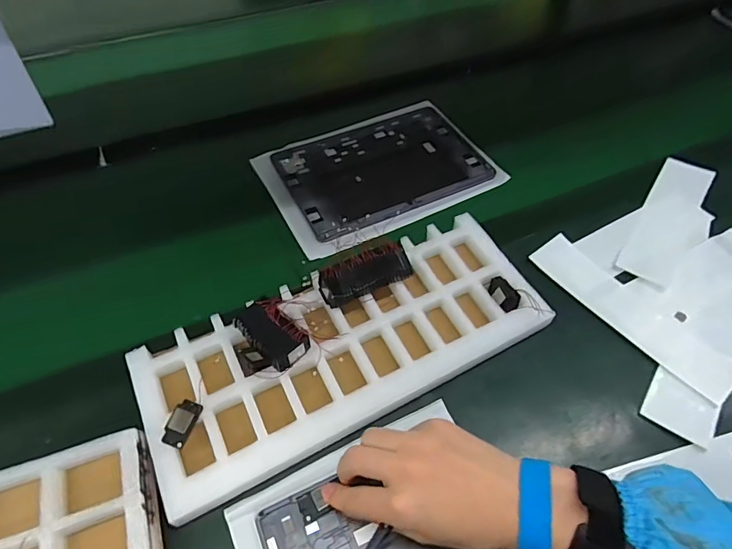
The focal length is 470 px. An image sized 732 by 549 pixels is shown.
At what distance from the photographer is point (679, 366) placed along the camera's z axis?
442 millimetres

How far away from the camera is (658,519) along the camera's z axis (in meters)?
0.285

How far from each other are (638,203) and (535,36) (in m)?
0.898

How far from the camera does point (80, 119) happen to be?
0.677 metres

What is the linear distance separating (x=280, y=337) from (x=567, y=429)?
0.265 metres

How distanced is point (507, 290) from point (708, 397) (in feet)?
0.654

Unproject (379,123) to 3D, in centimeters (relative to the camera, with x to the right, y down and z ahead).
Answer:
(1.9, -21.6, 66.7)

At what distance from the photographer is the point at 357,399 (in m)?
0.402

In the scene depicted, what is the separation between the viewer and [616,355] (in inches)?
17.77

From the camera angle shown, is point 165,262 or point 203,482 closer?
point 203,482

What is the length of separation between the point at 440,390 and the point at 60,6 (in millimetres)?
2486

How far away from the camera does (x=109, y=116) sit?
69.6cm

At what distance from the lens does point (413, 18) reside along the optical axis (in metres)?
1.105

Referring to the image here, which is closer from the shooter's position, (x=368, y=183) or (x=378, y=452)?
(x=378, y=452)

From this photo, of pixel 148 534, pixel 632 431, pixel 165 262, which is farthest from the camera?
pixel 165 262

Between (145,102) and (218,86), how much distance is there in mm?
113

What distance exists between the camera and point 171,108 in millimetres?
732

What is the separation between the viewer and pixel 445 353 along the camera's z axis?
16.63 inches

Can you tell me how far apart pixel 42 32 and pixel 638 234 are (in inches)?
98.33

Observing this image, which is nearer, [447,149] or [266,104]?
[447,149]

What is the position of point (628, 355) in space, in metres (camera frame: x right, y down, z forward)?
(0.255, 0.079, 0.453)

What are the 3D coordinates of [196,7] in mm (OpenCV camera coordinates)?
(-811, -1280, 2239)

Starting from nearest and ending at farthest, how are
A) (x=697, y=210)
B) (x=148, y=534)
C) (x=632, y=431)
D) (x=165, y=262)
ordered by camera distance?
(x=148, y=534)
(x=632, y=431)
(x=697, y=210)
(x=165, y=262)
